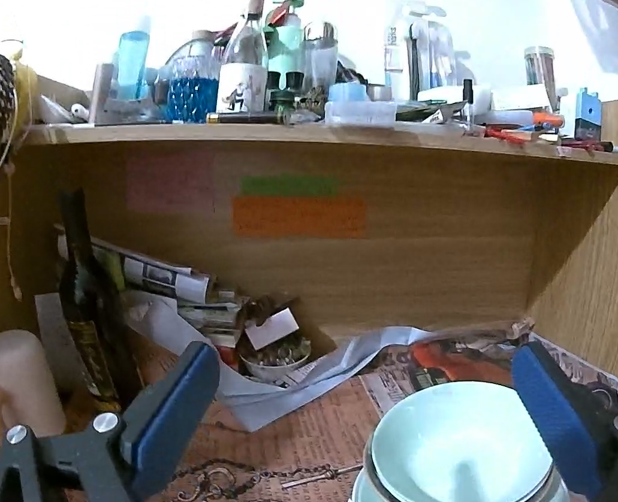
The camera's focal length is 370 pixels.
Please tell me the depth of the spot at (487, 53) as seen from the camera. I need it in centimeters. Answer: about 50.6 cm
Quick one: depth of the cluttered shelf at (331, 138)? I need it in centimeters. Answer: about 31.1 cm
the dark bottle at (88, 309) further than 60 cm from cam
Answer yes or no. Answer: no
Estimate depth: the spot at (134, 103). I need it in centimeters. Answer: about 32.9 cm
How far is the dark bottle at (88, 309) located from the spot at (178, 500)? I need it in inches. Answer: about 7.8 in
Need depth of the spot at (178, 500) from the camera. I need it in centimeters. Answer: about 26.9 cm
